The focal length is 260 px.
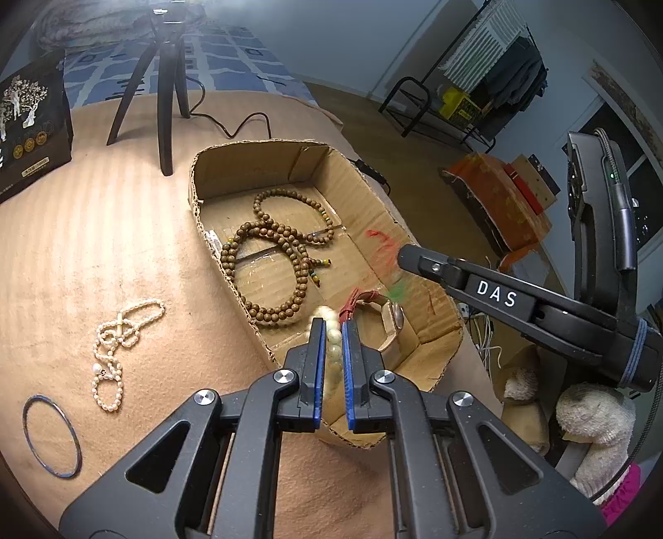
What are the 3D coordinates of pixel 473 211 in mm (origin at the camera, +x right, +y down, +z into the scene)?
(876, -306, 1388)

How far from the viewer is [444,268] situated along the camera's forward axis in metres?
0.138

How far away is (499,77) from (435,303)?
2.220 metres

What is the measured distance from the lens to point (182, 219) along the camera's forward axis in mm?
219

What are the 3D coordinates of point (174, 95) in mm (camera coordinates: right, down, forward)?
(-276, -290, 313)

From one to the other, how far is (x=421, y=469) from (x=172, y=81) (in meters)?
0.335

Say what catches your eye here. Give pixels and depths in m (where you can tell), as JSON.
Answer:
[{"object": "tangled pearl necklace", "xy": [118, 340]}, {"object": "reddish-brown strap", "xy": [383, 315], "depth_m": 0.241}, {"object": "thin metal bangle", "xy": [29, 435]}, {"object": "tan blanket-covered bed", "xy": [104, 257]}, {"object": "black tripod", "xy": [166, 83], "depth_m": 0.178}]

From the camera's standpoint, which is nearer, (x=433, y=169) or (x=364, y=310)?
(x=364, y=310)

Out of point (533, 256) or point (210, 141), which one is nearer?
point (210, 141)

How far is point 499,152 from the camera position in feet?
7.337

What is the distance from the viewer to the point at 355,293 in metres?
0.232

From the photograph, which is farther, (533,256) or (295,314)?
(533,256)

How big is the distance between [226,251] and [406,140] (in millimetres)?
1684

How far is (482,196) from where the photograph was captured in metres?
1.309

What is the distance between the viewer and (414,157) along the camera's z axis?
144.7 centimetres

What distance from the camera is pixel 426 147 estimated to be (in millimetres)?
1681

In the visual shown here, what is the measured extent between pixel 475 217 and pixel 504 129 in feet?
5.663

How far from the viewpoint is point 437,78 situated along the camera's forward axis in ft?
5.336
